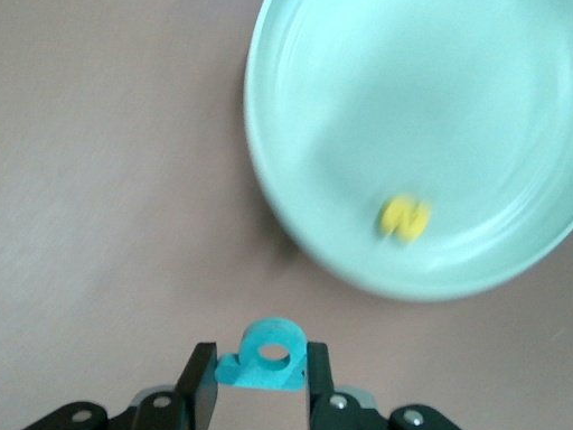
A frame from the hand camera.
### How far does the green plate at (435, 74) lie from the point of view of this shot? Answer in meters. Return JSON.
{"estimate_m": 0.223}

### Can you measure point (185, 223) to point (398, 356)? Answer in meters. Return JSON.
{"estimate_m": 0.148}

